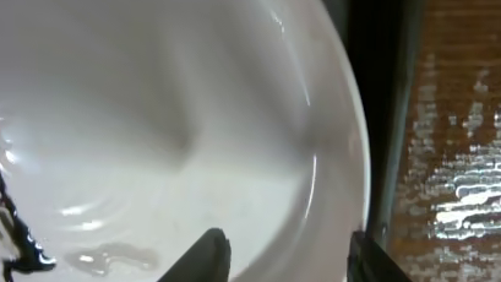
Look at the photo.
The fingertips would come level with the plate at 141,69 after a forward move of 25 millimetres.
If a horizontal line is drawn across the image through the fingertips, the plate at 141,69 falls above it.
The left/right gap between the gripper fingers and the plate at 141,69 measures 37 millimetres left.
